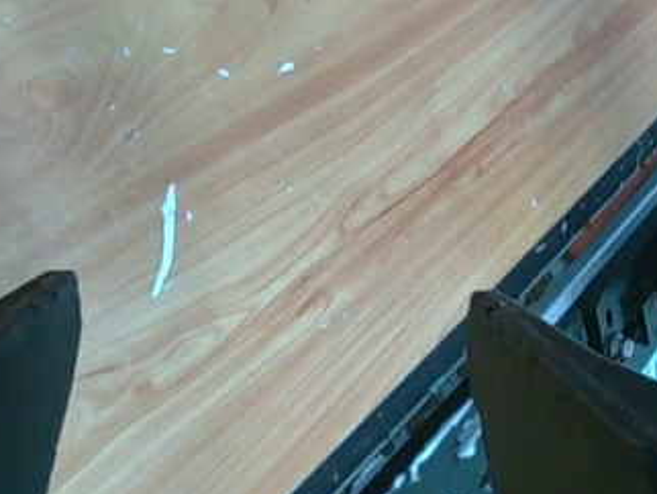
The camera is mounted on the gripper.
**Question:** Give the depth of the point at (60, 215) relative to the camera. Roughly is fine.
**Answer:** Judging by eye, the point at (60, 215) is 0.21 m from the camera.

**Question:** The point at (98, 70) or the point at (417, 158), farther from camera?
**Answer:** Measured from the camera, the farther of the point at (98, 70) and the point at (417, 158) is the point at (417, 158).

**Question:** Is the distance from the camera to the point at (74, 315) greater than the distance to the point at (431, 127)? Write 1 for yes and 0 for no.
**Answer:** 0

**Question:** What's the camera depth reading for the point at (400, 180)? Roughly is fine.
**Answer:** Looking through the camera, the point at (400, 180) is about 0.31 m away.

